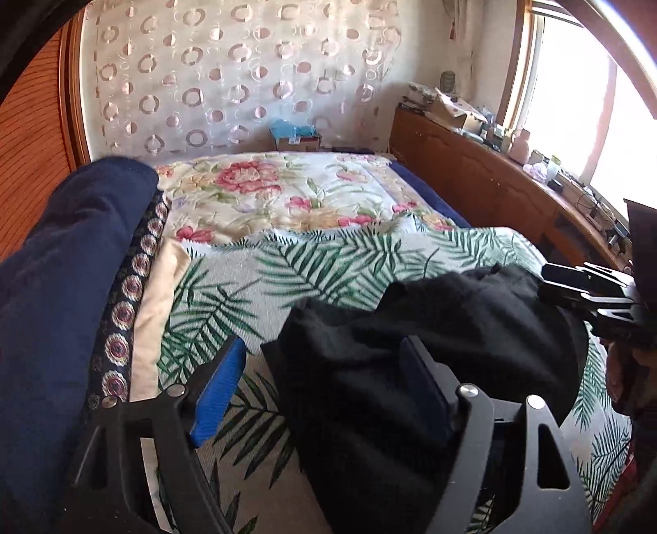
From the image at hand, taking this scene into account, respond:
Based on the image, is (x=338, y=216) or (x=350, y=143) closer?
(x=338, y=216)

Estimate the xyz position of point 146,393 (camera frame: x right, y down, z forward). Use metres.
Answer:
(-0.110, 0.073, 0.119)

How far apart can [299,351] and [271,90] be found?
180.8cm

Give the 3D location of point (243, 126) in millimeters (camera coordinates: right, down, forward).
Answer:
(-542, -1043, 1478)

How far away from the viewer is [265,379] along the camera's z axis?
0.156 metres

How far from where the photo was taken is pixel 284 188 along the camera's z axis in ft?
2.819

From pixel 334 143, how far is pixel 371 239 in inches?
69.97

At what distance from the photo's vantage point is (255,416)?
137mm

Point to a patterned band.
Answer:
(123, 315)

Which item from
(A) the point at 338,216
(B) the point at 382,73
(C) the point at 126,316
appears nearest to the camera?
(C) the point at 126,316

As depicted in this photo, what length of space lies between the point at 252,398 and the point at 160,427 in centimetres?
10.0

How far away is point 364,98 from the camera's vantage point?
5.050 ft

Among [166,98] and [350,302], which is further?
[166,98]

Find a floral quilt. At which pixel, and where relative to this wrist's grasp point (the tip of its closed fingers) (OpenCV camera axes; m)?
(267, 197), offset (-0.179, -0.295, 0.664)

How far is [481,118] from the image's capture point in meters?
1.190

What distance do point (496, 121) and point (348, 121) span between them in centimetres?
112.6

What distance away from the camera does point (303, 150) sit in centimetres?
151.3

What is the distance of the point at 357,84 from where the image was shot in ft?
4.731

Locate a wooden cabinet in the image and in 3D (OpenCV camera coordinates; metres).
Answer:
(493, 181), at (0.958, -0.535, 1.112)

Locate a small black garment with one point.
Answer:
[430, 337]

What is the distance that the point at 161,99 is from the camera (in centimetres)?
111.4
